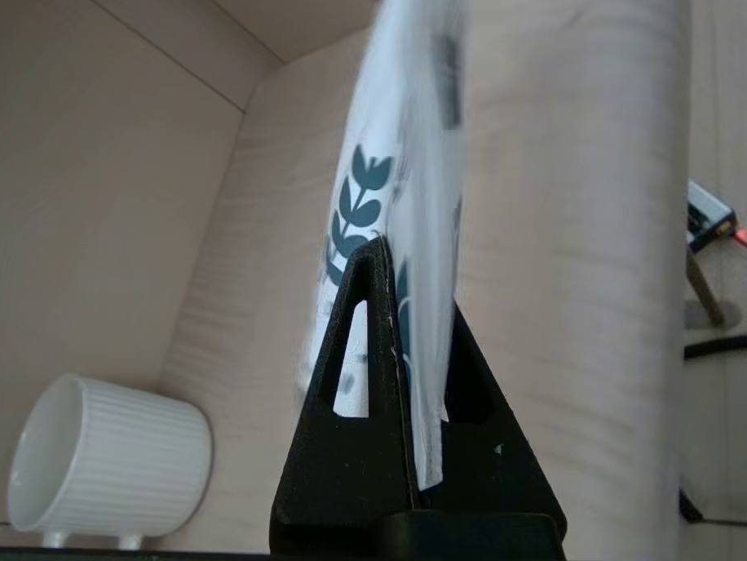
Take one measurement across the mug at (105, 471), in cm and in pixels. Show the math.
Physical size ≈ 12.5 cm
Edges: (16, 449), (201, 495)
Apparent size = √((201 - 16)² + (495 - 449)²) = 191 px
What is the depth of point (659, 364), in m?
0.23
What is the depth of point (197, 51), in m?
0.50
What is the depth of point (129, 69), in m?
0.45
